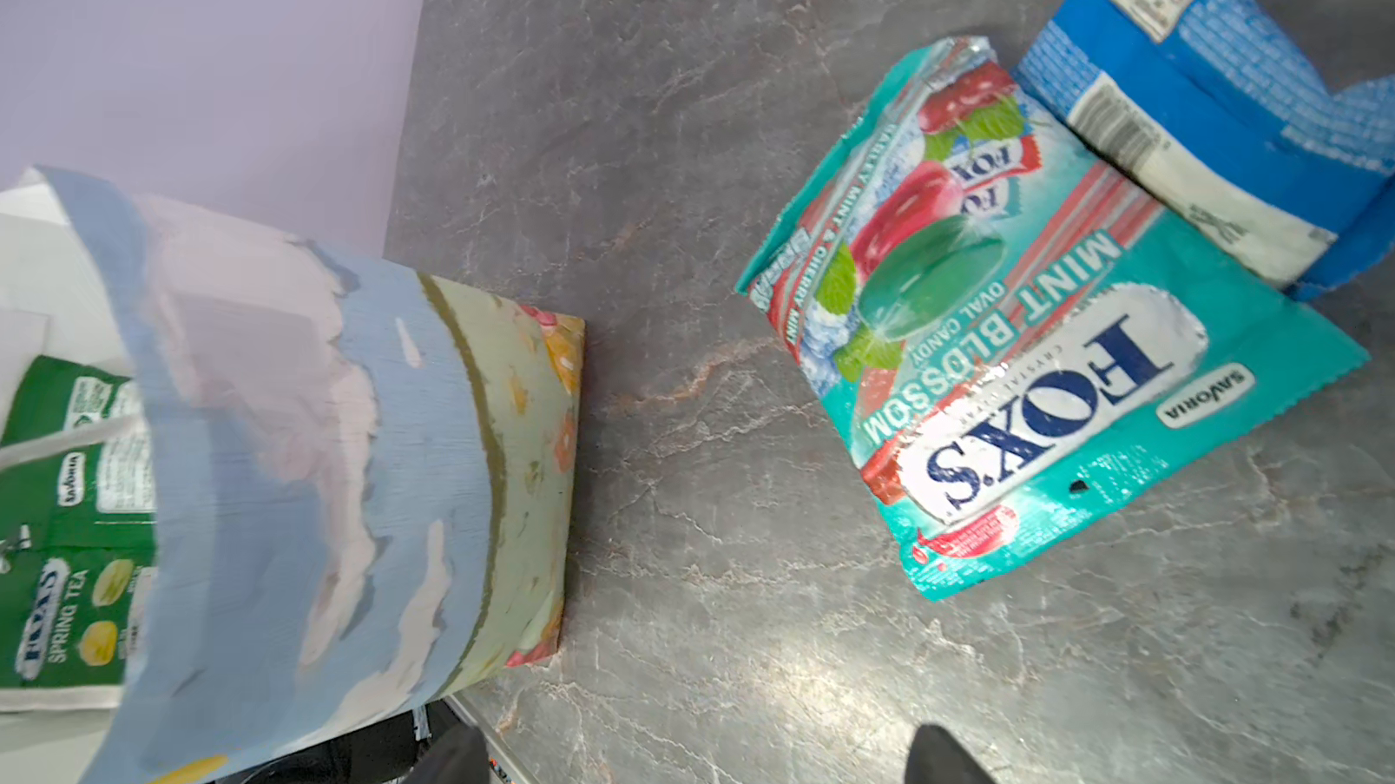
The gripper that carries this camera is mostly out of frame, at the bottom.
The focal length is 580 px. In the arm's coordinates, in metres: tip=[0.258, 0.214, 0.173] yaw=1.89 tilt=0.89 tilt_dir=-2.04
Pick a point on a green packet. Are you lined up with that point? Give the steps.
Green packet: at (46, 598)
Where the gripper would land if lowered vertically: (983, 623)
Offset right in the picture ~ -0.288 m
Offset up in the picture ~ 0.002 m
Picture right, in the arm's axes = (cos(yaw), sin(yaw)) = (cos(1.89), sin(1.89)) = (-0.314, 0.949)
Picture up, in the arm's axes = (-sin(yaw), cos(yaw)) = (-0.949, -0.314)
Move = offset right * picture right + offset up * picture up = -0.288 * (-0.314, 0.949) + 0.002 * (-0.949, -0.314) = (0.089, -0.274) m
Goal = tip + move = (0.258, 0.214) + (0.089, -0.274) = (0.347, -0.060) m
Length of the move = sqrt(0.089**2 + (-0.274)**2) = 0.288 m
Lined up (within 0.02 m)? 0.288 >= 0.02, so no
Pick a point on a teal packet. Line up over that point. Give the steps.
Teal packet: at (1024, 333)
Where the gripper would land if lowered vertically: (983, 623)
Offset right in the picture ~ 0.024 m
Offset up in the picture ~ 0.093 m
Picture right, in the arm's axes = (cos(yaw), sin(yaw)) = (cos(1.89), sin(1.89)) = (-0.314, 0.949)
Picture up, in the arm's axes = (-sin(yaw), cos(yaw)) = (-0.949, -0.314)
Move = offset right * picture right + offset up * picture up = 0.024 * (-0.314, 0.949) + 0.093 * (-0.949, -0.314) = (-0.096, -0.006) m
Goal = tip + move = (0.258, 0.214) + (-0.096, -0.006) = (0.162, 0.208) m
Length of the move = sqrt((-0.096)**2 + (-0.006)**2) = 0.096 m
Lined up before the move (within 0.02 m)? 0.096 >= 0.02, so no
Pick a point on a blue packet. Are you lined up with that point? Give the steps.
Blue packet: at (1302, 174)
Where the gripper would land if lowered vertically: (983, 623)
Offset right in the picture ~ 0.090 m
Offset up in the picture ~ 0.121 m
Picture right, in the arm's axes = (cos(yaw), sin(yaw)) = (cos(1.89), sin(1.89)) = (-0.314, 0.949)
Picture up, in the arm's axes = (-sin(yaw), cos(yaw)) = (-0.949, -0.314)
Move = offset right * picture right + offset up * picture up = 0.090 * (-0.314, 0.949) + 0.121 * (-0.949, -0.314) = (-0.143, 0.047) m
Goal = tip + move = (0.258, 0.214) + (-0.143, 0.047) = (0.115, 0.261) m
Length of the move = sqrt((-0.143)**2 + 0.047**2) = 0.151 m
Lined up (within 0.02 m)? 0.151 >= 0.02, so no
